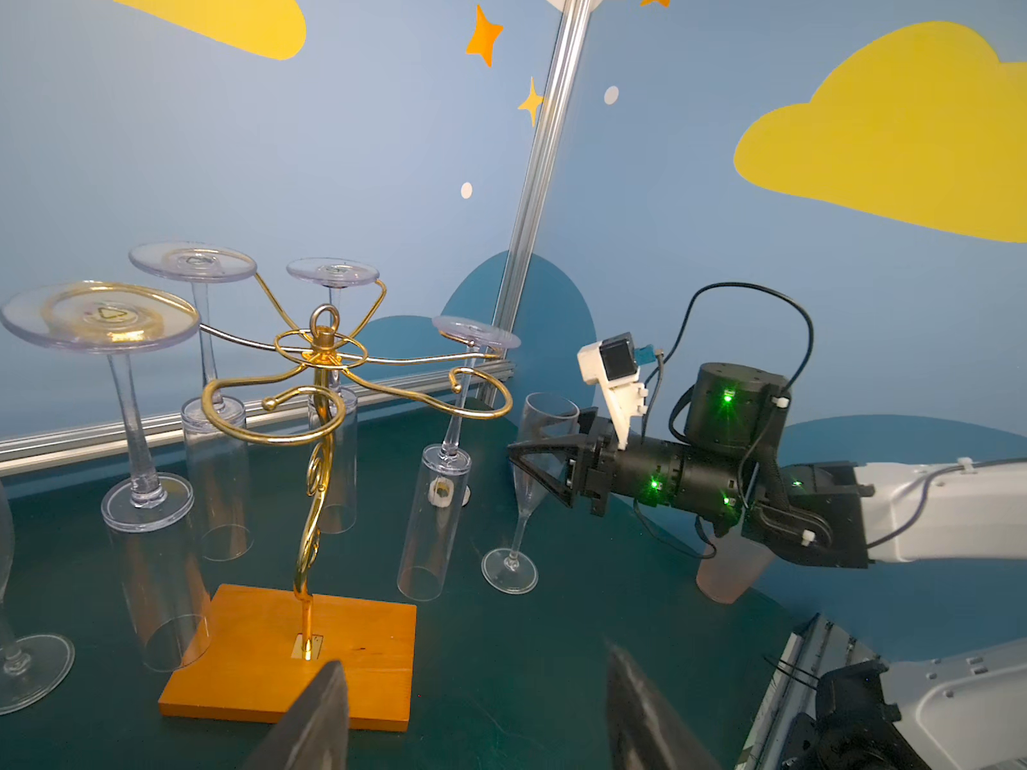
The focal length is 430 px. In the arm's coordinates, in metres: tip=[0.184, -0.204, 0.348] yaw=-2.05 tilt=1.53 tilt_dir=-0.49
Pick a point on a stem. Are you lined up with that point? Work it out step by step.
Stem: pixel (146, 485)
Where the gripper would land, going straight down: below the picture
Gap right in the picture ≈ -0.166 m
Gap up in the picture ≈ 0.148 m
Picture right, in the arm's axes = (cos(yaw), sin(yaw)) = (cos(-2.05), sin(-2.05)) = (-0.461, -0.887)
Picture up, in the arm's axes = (-sin(yaw), cos(yaw)) = (0.887, -0.461)
Move = gap right × picture right + gap up × picture up = -0.166 × (-0.461, -0.887) + 0.148 × (0.887, -0.461) = (0.208, 0.079) m
Target = tip + move = (0.184, -0.204) + (0.208, 0.079) = (0.392, -0.125) m
Length of the move = √(0.208² + 0.079²) = 0.222 m
Lined up (within 0.02 m)? 0.222 ≥ 0.02, so no
